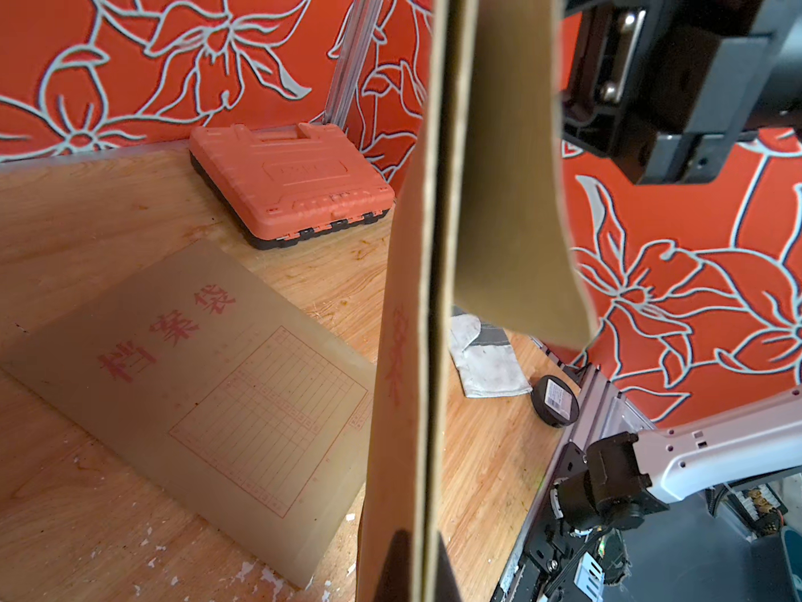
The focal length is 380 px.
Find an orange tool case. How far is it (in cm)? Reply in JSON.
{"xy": [298, 184], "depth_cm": 57.1}
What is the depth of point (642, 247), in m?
0.634
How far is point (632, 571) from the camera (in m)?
0.531
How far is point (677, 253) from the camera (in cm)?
60.9
